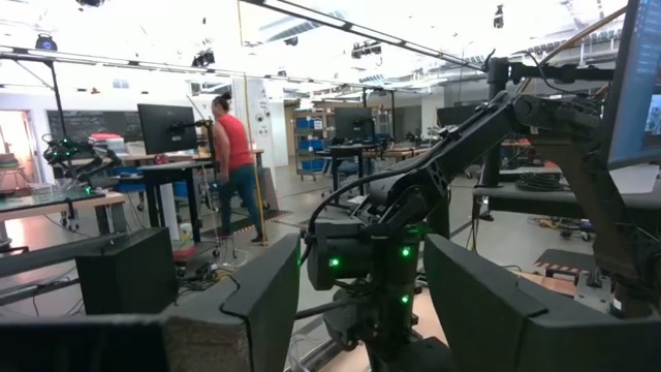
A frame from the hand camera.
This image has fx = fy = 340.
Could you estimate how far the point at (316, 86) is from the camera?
227.2 inches.
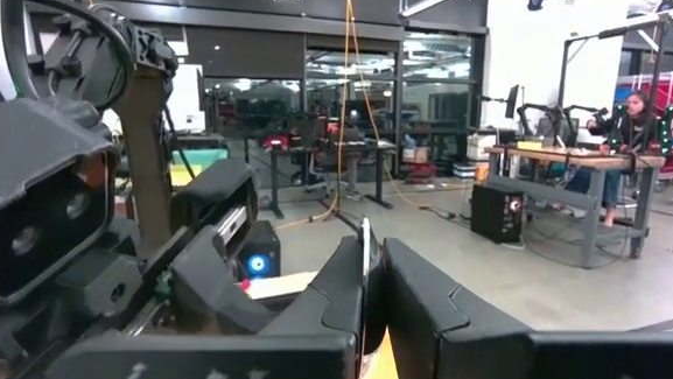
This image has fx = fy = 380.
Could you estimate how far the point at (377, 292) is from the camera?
3.5 inches.
